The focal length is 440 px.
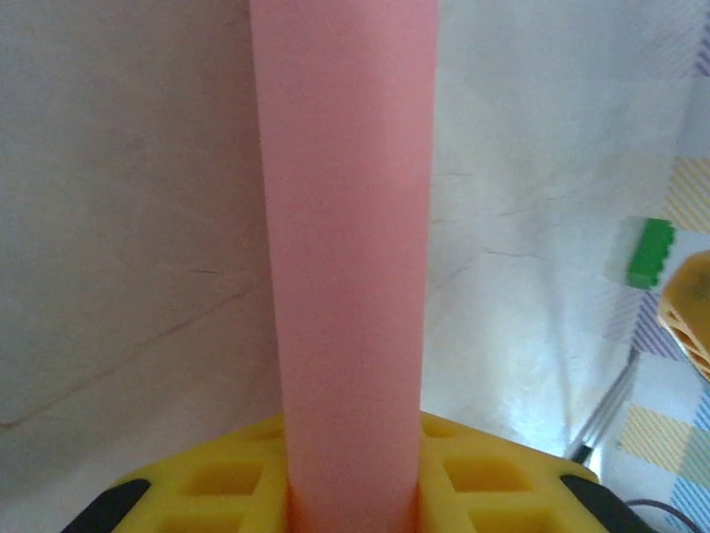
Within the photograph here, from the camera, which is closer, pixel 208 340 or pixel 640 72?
pixel 208 340

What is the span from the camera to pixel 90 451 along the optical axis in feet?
0.292

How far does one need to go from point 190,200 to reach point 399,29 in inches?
2.38

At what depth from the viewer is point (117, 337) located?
0.088 metres

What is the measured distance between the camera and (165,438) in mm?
101

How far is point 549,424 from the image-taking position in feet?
1.130

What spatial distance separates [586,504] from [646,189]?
16.93 inches

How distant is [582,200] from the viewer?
27.6 centimetres

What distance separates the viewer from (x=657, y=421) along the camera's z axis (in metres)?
0.613

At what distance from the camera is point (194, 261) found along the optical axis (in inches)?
3.78

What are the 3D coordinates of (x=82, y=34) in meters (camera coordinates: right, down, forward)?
(-0.044, -0.039, 0.072)

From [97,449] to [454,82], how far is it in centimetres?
14.7

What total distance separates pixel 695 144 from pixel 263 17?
2.033 feet

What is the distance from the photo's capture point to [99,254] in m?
0.082

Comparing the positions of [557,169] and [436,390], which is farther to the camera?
[557,169]

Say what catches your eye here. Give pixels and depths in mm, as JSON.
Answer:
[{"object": "paper", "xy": [345, 255], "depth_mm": 51}, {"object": "green block", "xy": [649, 253], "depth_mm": 416}]

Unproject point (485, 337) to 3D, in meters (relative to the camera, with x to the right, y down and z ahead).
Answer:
(0.068, 0.034, 0.215)
